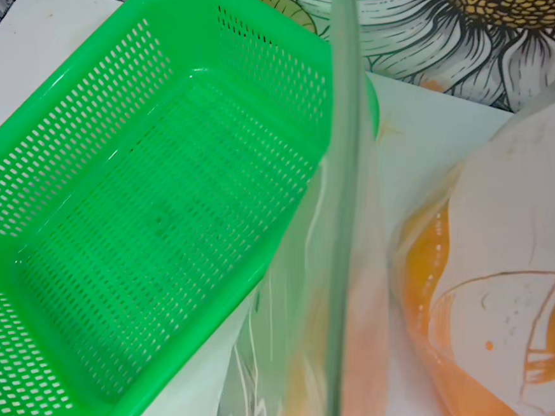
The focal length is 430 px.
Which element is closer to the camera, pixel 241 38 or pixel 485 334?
pixel 485 334

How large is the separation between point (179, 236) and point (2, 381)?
0.181 meters

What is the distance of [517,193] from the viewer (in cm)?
20.9

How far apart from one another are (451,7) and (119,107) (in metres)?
0.301

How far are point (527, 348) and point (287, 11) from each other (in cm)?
33.0

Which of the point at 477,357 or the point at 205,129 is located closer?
the point at 477,357

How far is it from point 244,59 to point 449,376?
0.958 feet

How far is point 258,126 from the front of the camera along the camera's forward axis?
1.388 feet

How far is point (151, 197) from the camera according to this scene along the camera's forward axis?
410 millimetres

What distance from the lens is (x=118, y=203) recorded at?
1.349 feet

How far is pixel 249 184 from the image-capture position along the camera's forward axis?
40.4cm

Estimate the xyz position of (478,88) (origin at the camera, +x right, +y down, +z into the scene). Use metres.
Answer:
(0.172, -0.098, 0.408)

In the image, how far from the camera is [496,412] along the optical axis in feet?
0.910

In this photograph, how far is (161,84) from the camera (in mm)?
432

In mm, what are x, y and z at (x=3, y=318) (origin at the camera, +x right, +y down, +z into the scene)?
(-250, 94, 355)

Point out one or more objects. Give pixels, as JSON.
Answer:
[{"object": "green zipper strip", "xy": [342, 132]}]

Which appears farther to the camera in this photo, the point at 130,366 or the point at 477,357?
the point at 130,366

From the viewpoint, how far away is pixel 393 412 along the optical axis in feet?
1.126
